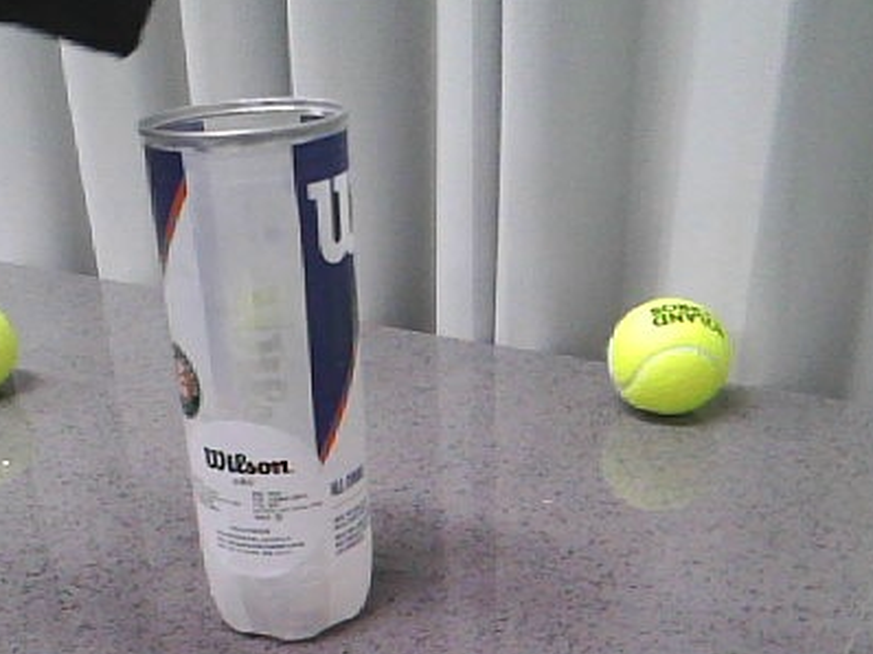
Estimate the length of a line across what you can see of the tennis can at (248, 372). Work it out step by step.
Real size: about 6.8 cm
Endpoints: (179, 382), (357, 357)
Apparent size = sqrt((357 - 179)^2 + (382 - 357)^2) = 180 px
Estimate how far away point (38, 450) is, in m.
0.642
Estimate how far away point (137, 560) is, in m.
0.523
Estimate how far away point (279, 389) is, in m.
0.396
